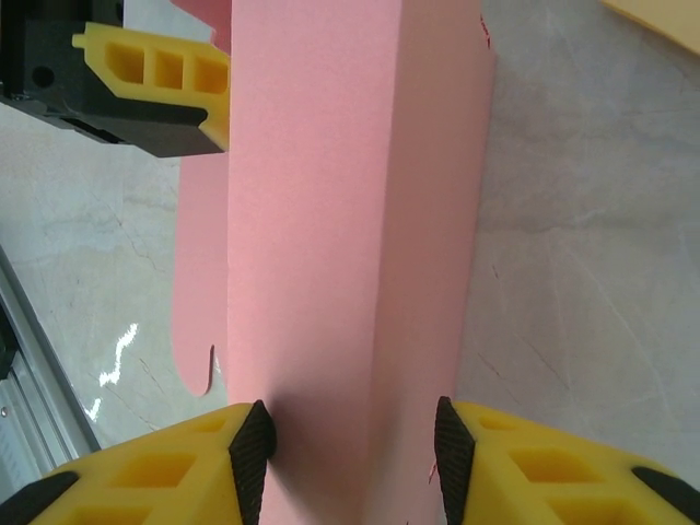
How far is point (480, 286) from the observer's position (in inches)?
6.49

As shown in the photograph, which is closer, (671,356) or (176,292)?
(671,356)

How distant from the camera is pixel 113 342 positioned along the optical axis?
313mm

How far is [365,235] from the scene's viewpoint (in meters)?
0.08

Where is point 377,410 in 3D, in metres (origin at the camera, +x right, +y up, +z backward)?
(0.007, -0.030, -0.087)

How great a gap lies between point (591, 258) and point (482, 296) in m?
0.04

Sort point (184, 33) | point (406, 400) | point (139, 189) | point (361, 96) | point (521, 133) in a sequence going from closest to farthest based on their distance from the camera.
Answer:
point (361, 96), point (406, 400), point (521, 133), point (184, 33), point (139, 189)

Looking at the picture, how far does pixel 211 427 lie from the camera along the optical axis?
0.259 feet

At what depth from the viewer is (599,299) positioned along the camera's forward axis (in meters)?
0.14

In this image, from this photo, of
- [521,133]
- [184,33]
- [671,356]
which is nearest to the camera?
[671,356]

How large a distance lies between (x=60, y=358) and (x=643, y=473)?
1.365ft

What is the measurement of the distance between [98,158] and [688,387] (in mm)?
361

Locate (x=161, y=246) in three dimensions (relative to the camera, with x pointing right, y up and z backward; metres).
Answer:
(-0.118, 0.011, -0.276)

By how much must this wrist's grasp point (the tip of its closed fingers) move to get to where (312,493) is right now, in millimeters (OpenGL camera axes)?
(-9, -15, 0)

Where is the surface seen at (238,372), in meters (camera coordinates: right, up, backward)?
(-0.024, -0.025, -0.098)

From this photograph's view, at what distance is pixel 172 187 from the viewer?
0.881 ft

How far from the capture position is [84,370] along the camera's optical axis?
13.34 inches

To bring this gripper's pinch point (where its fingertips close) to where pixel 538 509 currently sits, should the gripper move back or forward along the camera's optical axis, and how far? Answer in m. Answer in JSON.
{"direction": "back", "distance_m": 0.038}

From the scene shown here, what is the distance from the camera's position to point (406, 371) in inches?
4.03

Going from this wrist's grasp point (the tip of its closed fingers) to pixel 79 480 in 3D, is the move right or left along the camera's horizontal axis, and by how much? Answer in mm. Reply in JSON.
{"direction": "left", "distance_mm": 40}

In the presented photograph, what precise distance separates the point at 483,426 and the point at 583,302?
0.09 metres

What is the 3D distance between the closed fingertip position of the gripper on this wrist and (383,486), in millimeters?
18

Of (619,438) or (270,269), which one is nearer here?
(270,269)

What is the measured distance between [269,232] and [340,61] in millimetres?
35

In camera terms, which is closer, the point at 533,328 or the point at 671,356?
the point at 671,356

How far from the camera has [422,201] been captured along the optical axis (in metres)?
0.10

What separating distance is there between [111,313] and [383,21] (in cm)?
31.0
